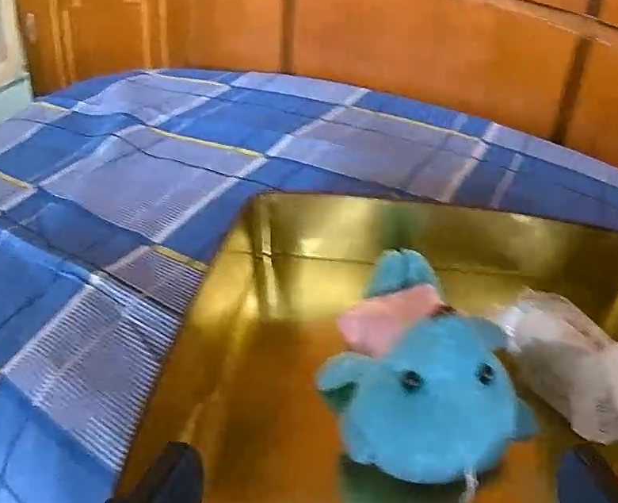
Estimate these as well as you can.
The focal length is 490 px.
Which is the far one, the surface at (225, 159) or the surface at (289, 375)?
The surface at (225, 159)
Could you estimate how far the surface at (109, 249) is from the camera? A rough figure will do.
35 centimetres
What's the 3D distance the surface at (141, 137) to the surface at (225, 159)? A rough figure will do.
12 centimetres
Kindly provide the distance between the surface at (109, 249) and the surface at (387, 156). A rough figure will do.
26 centimetres
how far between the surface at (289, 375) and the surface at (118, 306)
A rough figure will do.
12 centimetres
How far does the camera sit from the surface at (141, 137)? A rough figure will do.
51 centimetres
